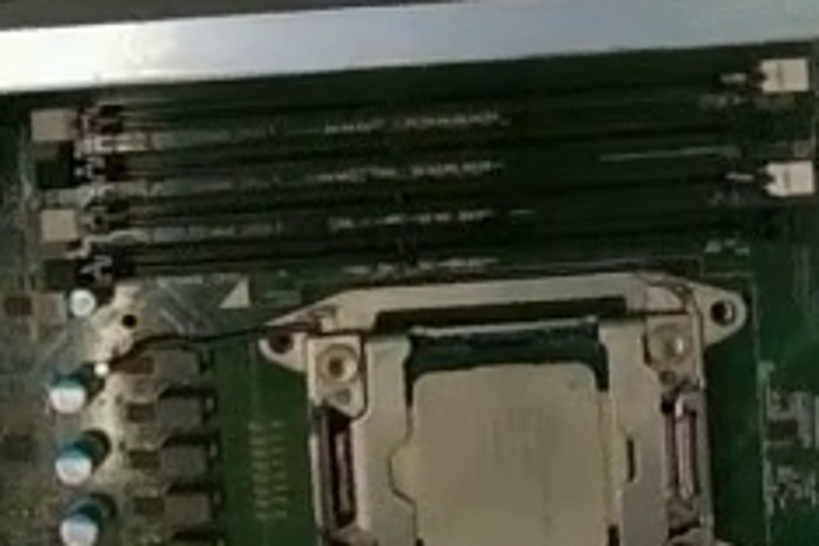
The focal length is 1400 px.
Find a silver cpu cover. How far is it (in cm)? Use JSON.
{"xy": [509, 432], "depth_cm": 28.8}
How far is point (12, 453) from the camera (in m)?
0.30
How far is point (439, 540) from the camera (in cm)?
28.9
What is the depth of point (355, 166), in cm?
29.4
